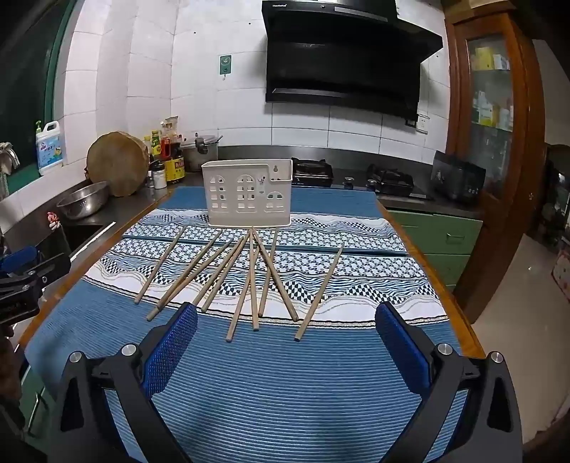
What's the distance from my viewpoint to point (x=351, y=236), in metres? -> 0.453 m
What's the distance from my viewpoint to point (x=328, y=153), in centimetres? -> 118.8 cm
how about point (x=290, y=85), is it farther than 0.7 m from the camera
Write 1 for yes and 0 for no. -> 1
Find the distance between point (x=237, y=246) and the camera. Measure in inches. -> 16.1 in
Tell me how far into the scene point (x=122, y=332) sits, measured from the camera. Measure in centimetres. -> 22.8 cm
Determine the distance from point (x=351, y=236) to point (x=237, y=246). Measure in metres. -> 0.236 m
